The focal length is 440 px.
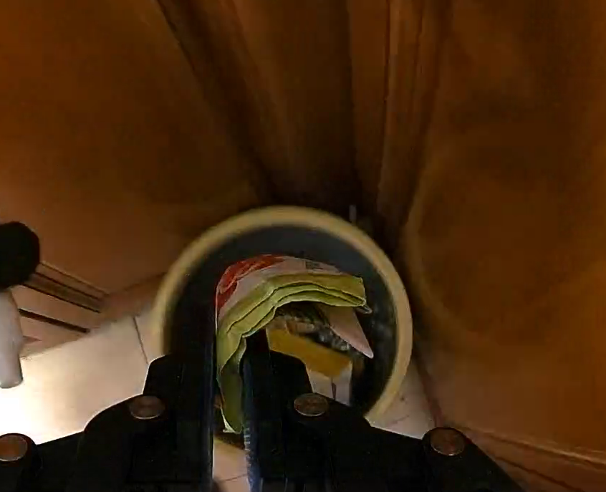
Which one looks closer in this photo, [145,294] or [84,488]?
[84,488]

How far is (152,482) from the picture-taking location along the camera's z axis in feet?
0.215

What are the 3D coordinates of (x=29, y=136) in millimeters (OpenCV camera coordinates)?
(-194, -78, 267)

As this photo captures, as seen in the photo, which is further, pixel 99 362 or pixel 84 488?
pixel 99 362

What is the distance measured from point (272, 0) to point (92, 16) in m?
0.115

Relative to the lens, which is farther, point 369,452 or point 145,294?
point 145,294

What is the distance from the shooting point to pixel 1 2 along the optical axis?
166 mm

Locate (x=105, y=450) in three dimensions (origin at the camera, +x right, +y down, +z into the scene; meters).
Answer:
(-0.032, 0.036, 0.064)

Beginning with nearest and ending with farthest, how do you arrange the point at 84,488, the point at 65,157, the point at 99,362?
the point at 84,488, the point at 65,157, the point at 99,362

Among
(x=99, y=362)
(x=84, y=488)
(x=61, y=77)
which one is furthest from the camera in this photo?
(x=99, y=362)

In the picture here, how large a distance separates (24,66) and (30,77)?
1.0 centimetres

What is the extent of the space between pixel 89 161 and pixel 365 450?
0.332 metres

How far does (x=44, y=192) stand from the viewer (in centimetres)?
33.1

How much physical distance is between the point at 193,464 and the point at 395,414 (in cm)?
54.2

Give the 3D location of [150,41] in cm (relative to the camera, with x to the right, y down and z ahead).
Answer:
(-9.3, -13.0, 24.7)

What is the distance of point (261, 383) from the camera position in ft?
0.303

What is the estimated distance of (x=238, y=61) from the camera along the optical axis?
30.0 cm

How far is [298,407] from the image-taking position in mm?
83

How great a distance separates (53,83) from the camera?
0.780 ft

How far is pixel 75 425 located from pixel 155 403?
26.55 inches

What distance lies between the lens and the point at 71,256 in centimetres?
44.6

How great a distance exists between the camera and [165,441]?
0.243ft

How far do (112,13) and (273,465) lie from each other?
0.808ft
